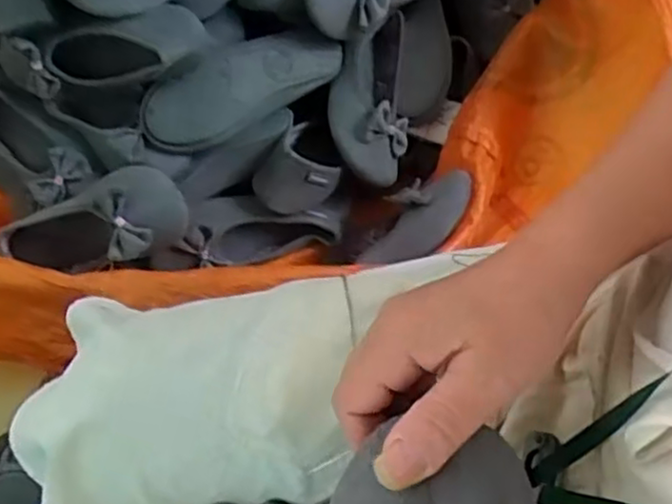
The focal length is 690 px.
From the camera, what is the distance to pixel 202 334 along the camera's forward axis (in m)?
0.419

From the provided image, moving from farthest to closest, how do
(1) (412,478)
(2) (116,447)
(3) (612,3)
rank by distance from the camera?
(3) (612,3)
(2) (116,447)
(1) (412,478)

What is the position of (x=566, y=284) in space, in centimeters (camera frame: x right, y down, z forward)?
(9.7, 1.4, 29.1)

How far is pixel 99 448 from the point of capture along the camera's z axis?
0.396 metres

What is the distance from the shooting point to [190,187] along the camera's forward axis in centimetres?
81.3

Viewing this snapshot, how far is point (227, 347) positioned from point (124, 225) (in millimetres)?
374

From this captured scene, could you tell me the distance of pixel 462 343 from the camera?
0.934 ft

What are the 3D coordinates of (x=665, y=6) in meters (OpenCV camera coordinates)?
(0.332, -0.247, 0.698)

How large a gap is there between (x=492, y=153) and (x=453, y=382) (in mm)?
582

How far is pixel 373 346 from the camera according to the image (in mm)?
301

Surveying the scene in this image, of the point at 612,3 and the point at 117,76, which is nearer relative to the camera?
the point at 117,76

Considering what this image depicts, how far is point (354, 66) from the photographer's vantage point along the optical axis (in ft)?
2.740

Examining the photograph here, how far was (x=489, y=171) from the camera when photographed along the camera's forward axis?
0.799 m

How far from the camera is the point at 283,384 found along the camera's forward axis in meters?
0.392

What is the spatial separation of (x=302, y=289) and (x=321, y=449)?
10.0 centimetres

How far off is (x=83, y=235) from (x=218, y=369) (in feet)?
1.613

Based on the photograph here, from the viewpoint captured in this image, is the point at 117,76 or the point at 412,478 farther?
the point at 117,76

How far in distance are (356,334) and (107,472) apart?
0.165 metres

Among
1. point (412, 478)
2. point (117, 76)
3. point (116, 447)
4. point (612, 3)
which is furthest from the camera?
point (612, 3)

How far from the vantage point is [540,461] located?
36.7 cm

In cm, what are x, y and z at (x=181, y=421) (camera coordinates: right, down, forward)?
(-8.7, 9.6, 39.3)

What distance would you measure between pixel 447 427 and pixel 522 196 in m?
0.619

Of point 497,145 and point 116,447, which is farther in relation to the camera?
point 497,145
